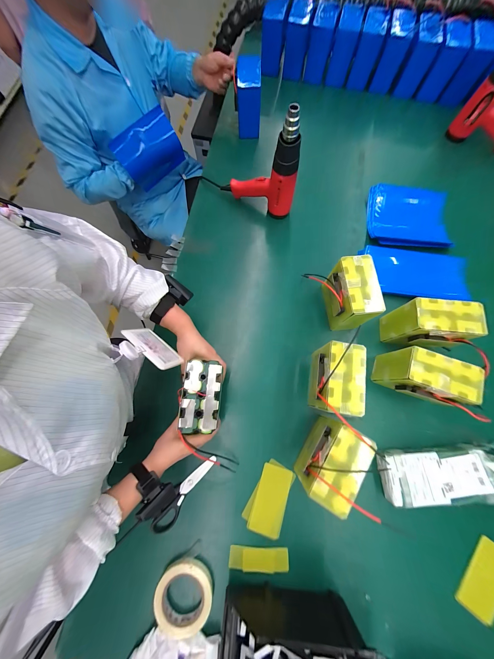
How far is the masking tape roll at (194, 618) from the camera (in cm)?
46.2
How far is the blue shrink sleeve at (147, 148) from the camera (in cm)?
77.2
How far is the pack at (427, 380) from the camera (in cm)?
50.9
